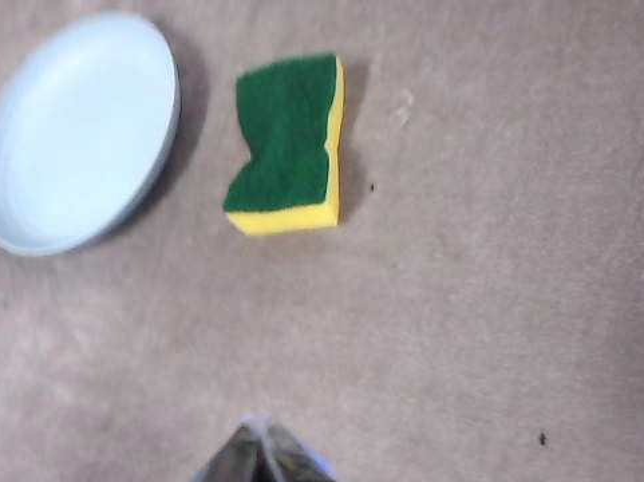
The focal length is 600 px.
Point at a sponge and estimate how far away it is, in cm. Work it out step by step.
Position in the image: (284, 190)
Opposite edges: (280, 231), (287, 59)
Size in the image = √((287 - 280)² + (231 - 59)²) = 172 px
Physical size ≈ 10.3 cm
Depth = focal length · physical size / size in the image = 600 · 10.3 / 172 = 35.9 cm
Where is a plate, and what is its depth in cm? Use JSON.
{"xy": [76, 139], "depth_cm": 47.6}
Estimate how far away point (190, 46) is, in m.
0.453
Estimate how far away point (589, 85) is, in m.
0.310
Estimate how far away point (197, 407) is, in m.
0.371
